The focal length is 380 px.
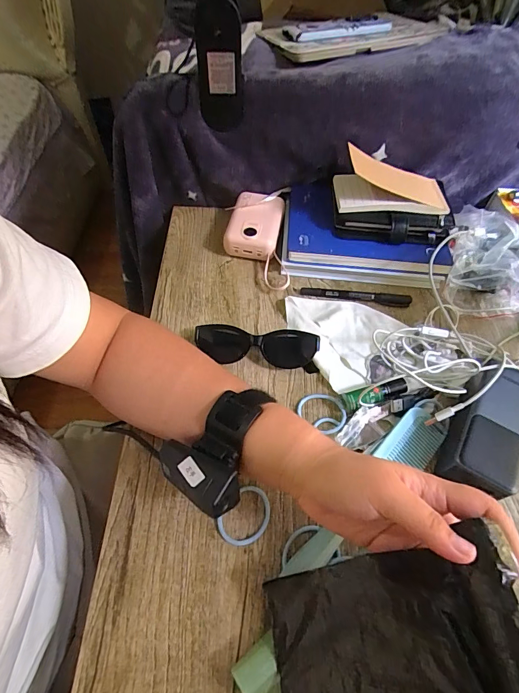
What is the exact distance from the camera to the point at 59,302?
293 millimetres

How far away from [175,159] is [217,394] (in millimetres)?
365

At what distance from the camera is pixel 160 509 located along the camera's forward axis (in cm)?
33.6

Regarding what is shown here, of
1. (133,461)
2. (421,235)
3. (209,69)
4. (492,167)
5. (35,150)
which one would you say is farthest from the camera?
(35,150)

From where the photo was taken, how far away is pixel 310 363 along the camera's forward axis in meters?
0.421

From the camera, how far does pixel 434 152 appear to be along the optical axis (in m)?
0.501

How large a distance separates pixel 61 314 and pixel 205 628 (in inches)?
10.45

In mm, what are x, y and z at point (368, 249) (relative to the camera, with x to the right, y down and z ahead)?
(140, -124, 482)

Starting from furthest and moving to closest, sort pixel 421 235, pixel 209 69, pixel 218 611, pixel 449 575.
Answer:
pixel 421 235 → pixel 209 69 → pixel 218 611 → pixel 449 575

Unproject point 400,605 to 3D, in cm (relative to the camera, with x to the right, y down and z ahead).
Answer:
(8.9, 16.4, 23.9)

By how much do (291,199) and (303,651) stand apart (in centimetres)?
50.7

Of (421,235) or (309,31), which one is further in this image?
(309,31)

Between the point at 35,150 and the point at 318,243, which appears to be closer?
the point at 318,243

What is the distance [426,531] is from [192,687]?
8.09 inches

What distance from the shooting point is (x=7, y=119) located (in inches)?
53.85

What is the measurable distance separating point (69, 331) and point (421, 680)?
0.324 metres

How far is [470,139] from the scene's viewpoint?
48.8cm

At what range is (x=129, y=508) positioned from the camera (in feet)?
1.102

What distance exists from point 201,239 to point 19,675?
0.480 m

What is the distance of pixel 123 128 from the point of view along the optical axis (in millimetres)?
490

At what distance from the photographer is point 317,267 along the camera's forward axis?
1.617 feet

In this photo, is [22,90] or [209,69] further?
[22,90]

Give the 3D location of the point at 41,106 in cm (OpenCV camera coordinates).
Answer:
(-81.1, -89.2, 140.7)
